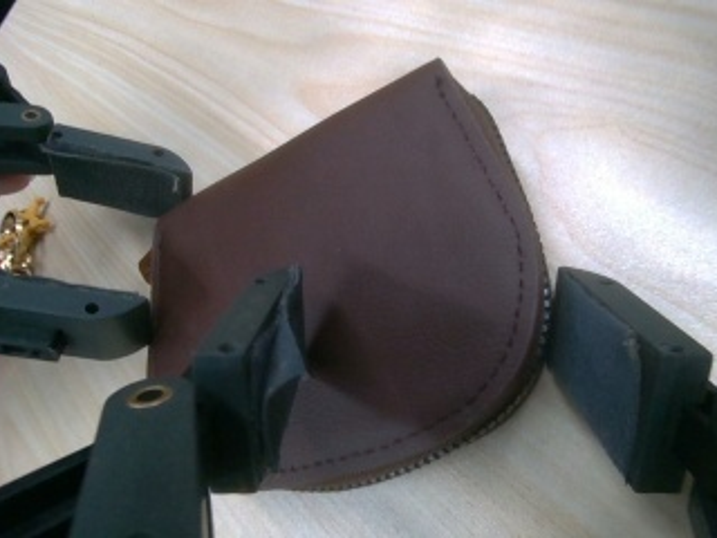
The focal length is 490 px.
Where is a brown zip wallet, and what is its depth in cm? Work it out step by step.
Location: (384, 202)
Edge pixels: (271, 154), (435, 455)
Span in the image = √((435 − 271)² + (455 − 154)²) = 343 px
True span ≈ 7.5 cm
Depth = focal length × true span / span in the image = 490 × 7.5 / 343 = 10.7 cm
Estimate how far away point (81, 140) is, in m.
0.142
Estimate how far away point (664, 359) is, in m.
0.063
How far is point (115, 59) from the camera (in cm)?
23.7
